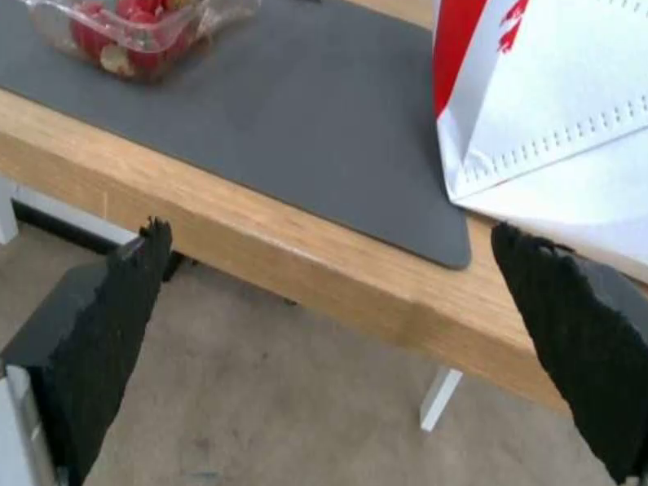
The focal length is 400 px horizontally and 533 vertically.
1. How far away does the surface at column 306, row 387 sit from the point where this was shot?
around 1.034 m
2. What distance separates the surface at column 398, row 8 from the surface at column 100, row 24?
around 0.475 m
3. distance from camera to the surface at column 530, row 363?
around 0.185 m
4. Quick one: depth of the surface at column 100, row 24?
around 0.219 m
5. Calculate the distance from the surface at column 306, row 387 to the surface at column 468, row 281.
around 0.881 m
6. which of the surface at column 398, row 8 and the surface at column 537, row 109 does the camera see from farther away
the surface at column 398, row 8
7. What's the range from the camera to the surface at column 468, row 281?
around 0.202 m
